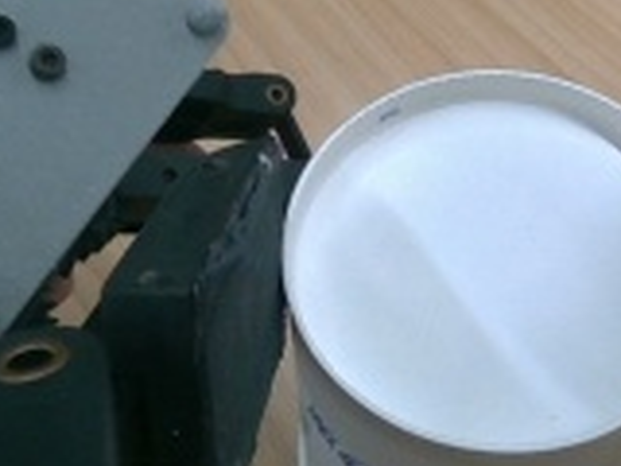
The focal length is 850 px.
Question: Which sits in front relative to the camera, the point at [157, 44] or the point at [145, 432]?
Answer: Closer: the point at [145, 432]

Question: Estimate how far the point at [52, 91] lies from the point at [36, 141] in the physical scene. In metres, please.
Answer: They're about 0.007 m apart.

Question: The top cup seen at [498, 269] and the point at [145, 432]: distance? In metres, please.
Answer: I get 0.041 m.

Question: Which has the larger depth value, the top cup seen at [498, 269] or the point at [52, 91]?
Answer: I'd go with the point at [52, 91].

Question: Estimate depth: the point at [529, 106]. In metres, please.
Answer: About 0.114 m from the camera.

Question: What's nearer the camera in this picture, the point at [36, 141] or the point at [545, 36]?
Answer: Going with the point at [36, 141].

